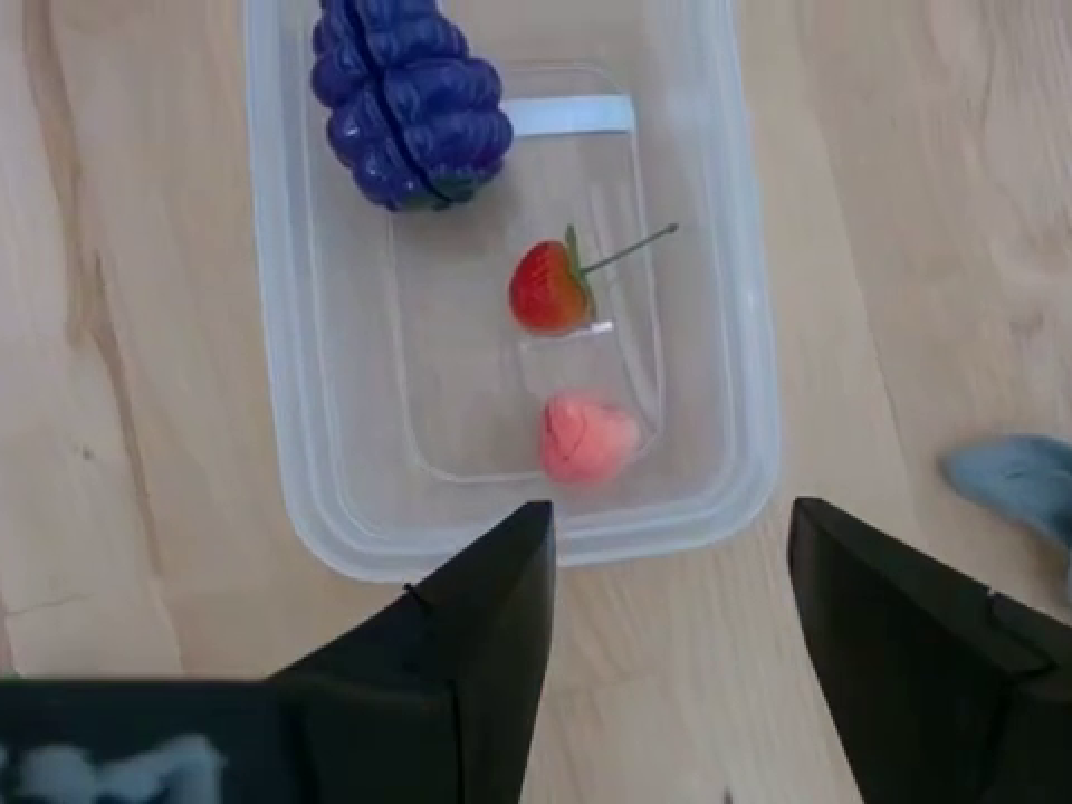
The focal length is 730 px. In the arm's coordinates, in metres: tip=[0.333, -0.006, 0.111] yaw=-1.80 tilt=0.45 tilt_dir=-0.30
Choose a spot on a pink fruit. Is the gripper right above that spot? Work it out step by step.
Pink fruit: at (590, 427)
Going straight down, the gripper lands at: (622, 496)
Offset right in the image ~ -0.010 m
Offset up in the image ~ 0.020 m
Image right, in the arm's axes = (cos(yaw), sin(yaw)) = (cos(-1.80), sin(-1.80)) = (-0.227, -0.974)
Image up, in the arm's axes = (-sin(yaw), cos(yaw)) = (0.974, -0.227)
Move = offset right * image right + offset up * image up = -0.010 * (-0.227, -0.974) + 0.020 * (0.974, -0.227) = (0.022, 0.005) m
Goal = tip + move = (0.333, -0.006) + (0.022, 0.005) = (0.355, -0.001) m
Distance to move = sqrt(0.022**2 + 0.005**2) = 0.023 m
Lined up (within 0.02 m)? 0.023 >= 0.02, so no
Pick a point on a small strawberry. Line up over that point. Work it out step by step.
Small strawberry: at (550, 293)
Going straight down, the gripper lands at: (622, 496)
Offset right in the image ~ -0.022 m
Offset up in the image ~ 0.060 m
Image right, in the arm's axes = (cos(yaw), sin(yaw)) = (cos(-1.80), sin(-1.80)) = (-0.227, -0.974)
Image up, in the arm's axes = (-sin(yaw), cos(yaw)) = (0.974, -0.227)
Move = offset right * image right + offset up * image up = -0.022 * (-0.227, -0.974) + 0.060 * (0.974, -0.227) = (0.063, 0.008) m
Goal = tip + move = (0.333, -0.006) + (0.063, 0.008) = (0.396, 0.002) m
Distance to move = sqrt(0.063**2 + 0.008**2) = 0.064 m
Lined up to begin with (within 0.02 m)? 0.064 >= 0.02, so no
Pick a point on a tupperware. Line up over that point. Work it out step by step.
Tupperware: at (412, 378)
Going straight down, the gripper lands at: (622, 496)
Offset right in the image ~ -0.065 m
Offset up in the image ~ 0.036 m
Image right, in the arm's axes = (cos(yaw), sin(yaw)) = (cos(-1.80), sin(-1.80)) = (-0.227, -0.974)
Image up, in the arm's axes = (-sin(yaw), cos(yaw)) = (0.974, -0.227)
Move = offset right * image right + offset up * image up = -0.065 * (-0.227, -0.974) + 0.036 * (0.974, -0.227) = (0.050, 0.055) m
Goal = tip + move = (0.333, -0.006) + (0.050, 0.055) = (0.383, 0.049) m
Distance to move = sqrt(0.050**2 + 0.055**2) = 0.074 m
Lined up to begin with (within 0.02 m)? 0.074 >= 0.02, so no
